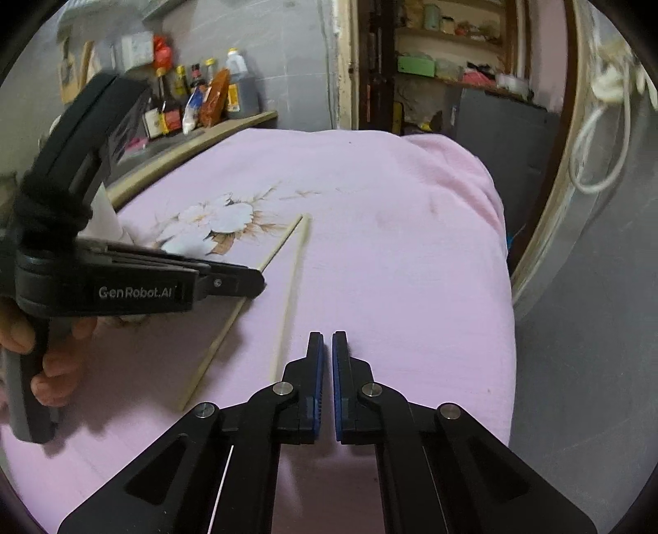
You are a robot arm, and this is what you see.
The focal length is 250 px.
range to the surface at [290, 259] (inches) = 7.2
nearer the camera, the surface at [316, 111] or the surface at [355, 242] = surface at [355, 242]
the surface at [289, 265] depth (from camera) (inches) = 7.0
depth of the surface at [276, 94] (inches) = 25.0
farthest of the surface at [429, 162] and the surface at [237, 142] = surface at [237, 142]
the surface at [290, 259] → the surface at [276, 94] length (inches) = 28.6
